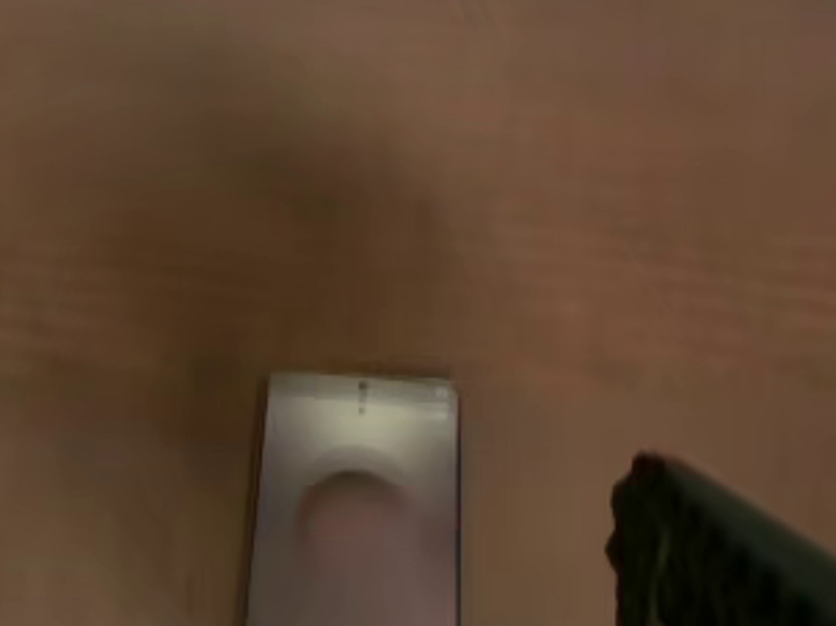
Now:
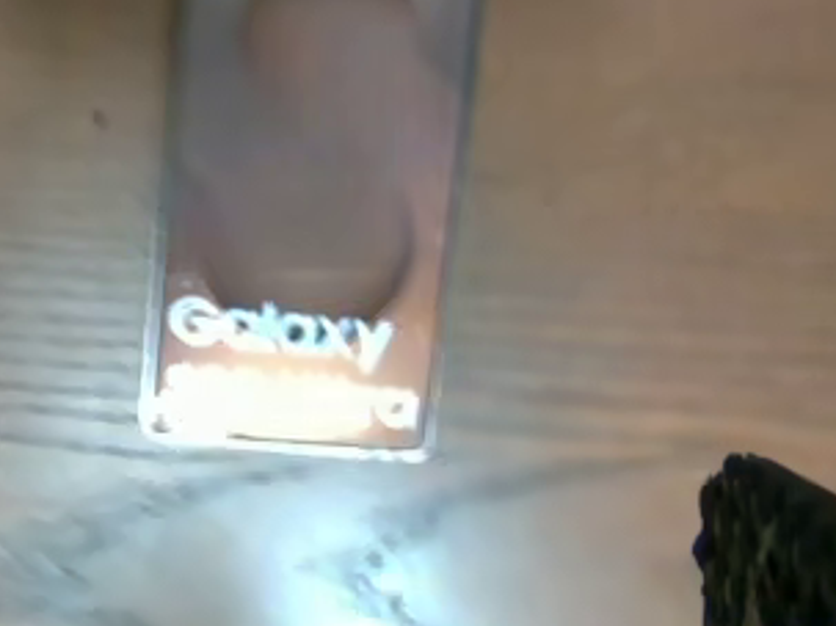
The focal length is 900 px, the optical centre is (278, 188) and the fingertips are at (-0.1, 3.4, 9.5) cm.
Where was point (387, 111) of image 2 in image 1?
[402, 595]
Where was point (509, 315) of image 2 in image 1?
out of view
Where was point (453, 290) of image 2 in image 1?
out of view
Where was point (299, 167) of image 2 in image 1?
out of view
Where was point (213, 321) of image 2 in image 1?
out of view
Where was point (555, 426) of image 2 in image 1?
out of view
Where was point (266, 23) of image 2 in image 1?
[313, 526]
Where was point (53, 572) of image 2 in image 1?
out of view
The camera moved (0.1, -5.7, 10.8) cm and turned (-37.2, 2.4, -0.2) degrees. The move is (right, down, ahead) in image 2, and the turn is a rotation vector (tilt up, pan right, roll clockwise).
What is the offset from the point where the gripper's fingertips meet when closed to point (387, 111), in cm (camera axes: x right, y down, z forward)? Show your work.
Match in image 1: (402, 595)
Lens distortion: small
Corrected for the turn = (402, 595) rotated by (37.2, -2.4, 0.2) degrees = (355, -18)
Shift in y = -18 - 111 = -129 px
Pixels from centre = -18 - 188 = -206 px
Depth = (focal length * move down - pixels from centre * move ahead) / shift = (900 * (-5.7) - (-206) * 10.8) / (-129) = (-5130 - (-2224.8)) / (-129) = -2905.2 / (-129) = 22.5 cm
Right of the camera = (x - centre x) * depth / focal length = (387 - 278) * 22.5 / 900 = 2.7 cm
Down from the camera = (y - centre y) * depth / focal length = (111 - 188) * 22.5 / 900 = -1.9 cm
Offset = (right, down, depth) - fingertips = (2.7, -1.9, 22.5) - (-0.1, 3.4, 9.5) = (2.8, -5.3, 13.0) cm
Between the fingers? no
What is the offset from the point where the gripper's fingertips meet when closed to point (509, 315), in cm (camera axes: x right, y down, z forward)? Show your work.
Match in image 1: out of view, so can't triangulate
Depth ≈ 24.9 cm
Right of the camera = (x - centre x) * depth / focal length = (509 - 278) * 24.9 / 900 = 6.4 cm
Down from the camera = (y - centre y) * depth / focal length = (315 - 188) * 24.9 / 900 = 3.5 cm
Offset = (right, down, depth) - fingertips = (6.4, 3.5, 24.9) - (-0.1, 3.4, 9.5) = (6.5, 0.1, 15.4) cm
Between the fingers? no
